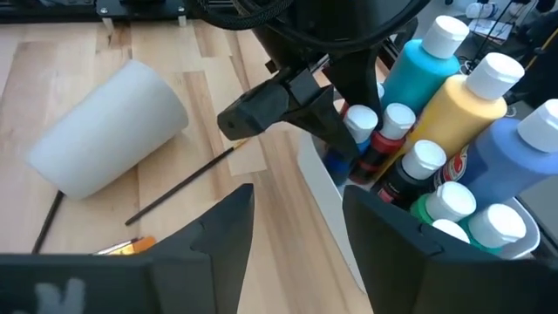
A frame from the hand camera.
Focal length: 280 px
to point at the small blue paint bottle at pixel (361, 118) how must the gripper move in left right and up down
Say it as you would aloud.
Right by sixty millimetres, up by five millimetres.
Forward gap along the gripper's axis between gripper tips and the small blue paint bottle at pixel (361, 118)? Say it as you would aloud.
One hundred thirty-seven millimetres.
